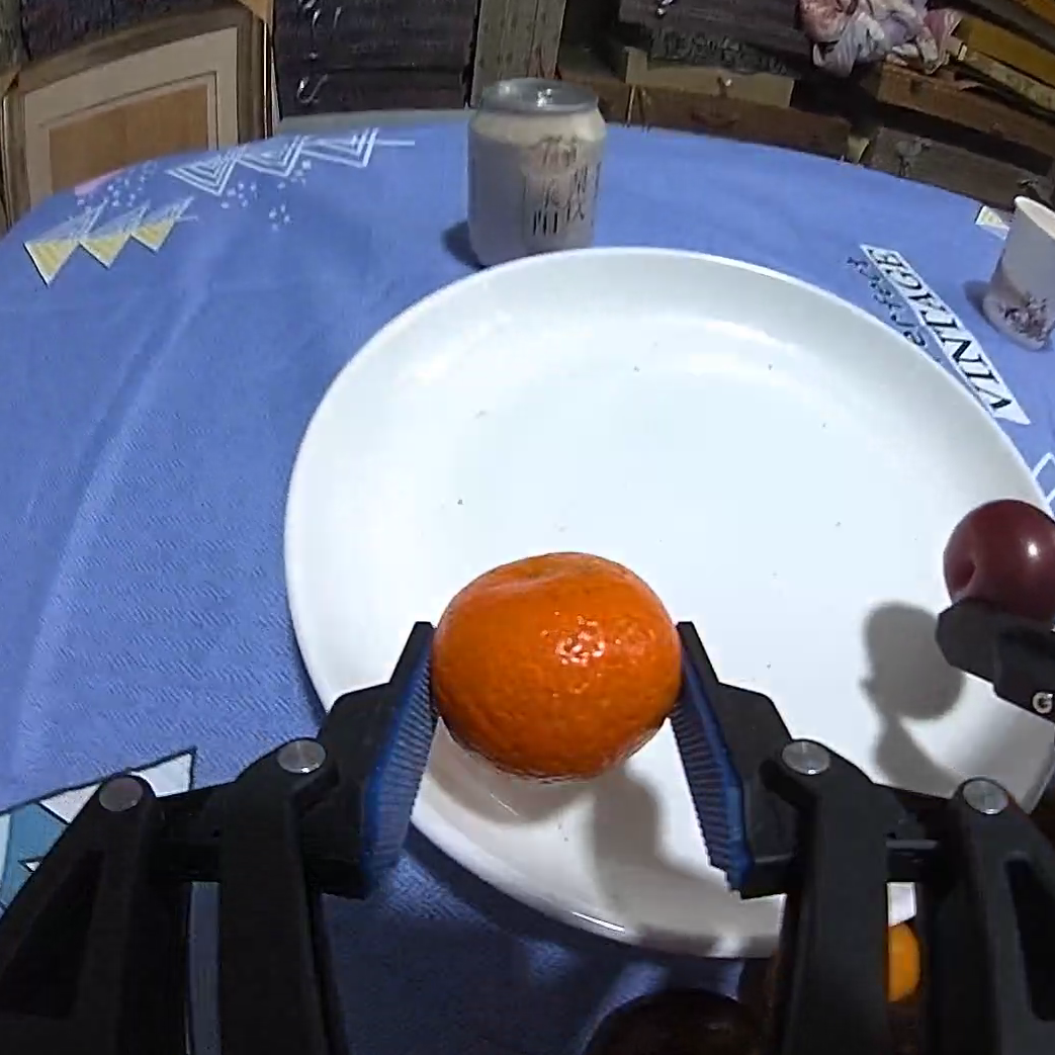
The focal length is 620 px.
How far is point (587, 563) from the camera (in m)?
0.11
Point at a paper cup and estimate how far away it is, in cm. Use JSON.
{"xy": [1046, 265], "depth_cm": 26.8}
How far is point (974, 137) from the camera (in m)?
0.97
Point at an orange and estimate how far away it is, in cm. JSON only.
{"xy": [557, 657], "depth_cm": 9.4}
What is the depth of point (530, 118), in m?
0.24
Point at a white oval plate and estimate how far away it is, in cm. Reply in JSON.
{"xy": [698, 420], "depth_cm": 23.1}
